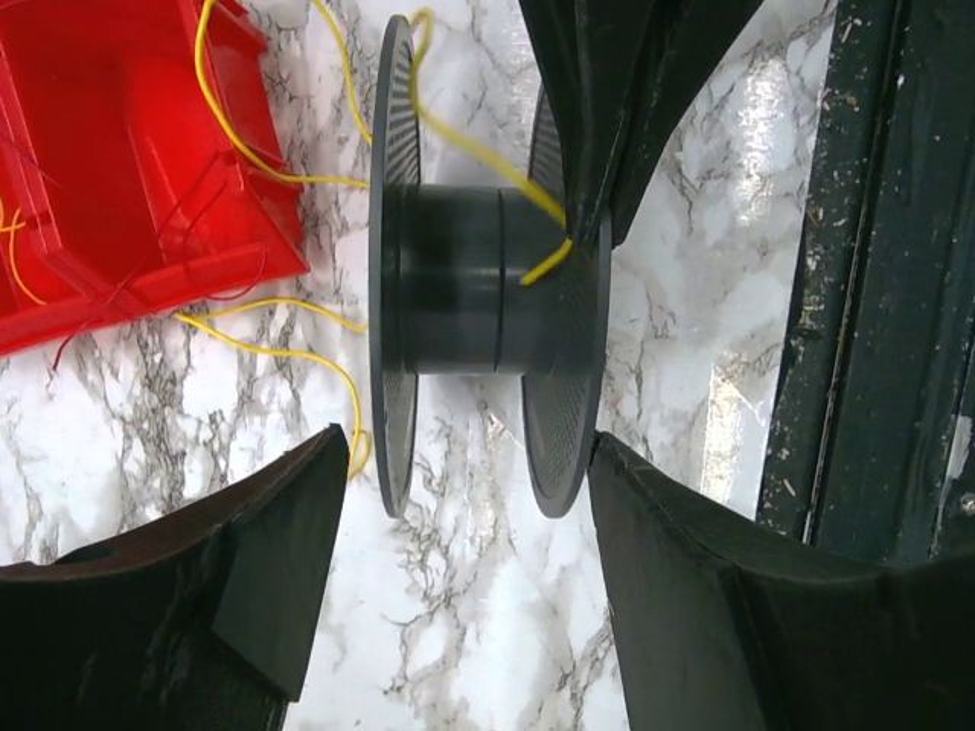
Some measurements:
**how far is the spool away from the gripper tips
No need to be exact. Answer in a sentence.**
The distance separating the spool from the fingertips is 9 centimetres.

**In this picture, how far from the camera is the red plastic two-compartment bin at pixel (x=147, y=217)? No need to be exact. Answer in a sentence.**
The distance from the camera to the red plastic two-compartment bin comes out to 38 centimetres.

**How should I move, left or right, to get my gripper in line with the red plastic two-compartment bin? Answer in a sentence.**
To bring the tool in line with the red plastic two-compartment bin, nudge it left.

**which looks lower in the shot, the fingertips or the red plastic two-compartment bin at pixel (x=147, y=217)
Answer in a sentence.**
In the shot, the fingertips appear lower than the red plastic two-compartment bin at pixel (x=147, y=217).

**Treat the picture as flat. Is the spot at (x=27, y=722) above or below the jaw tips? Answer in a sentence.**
In the picture, the spot at (x=27, y=722) is below the jaw tips.

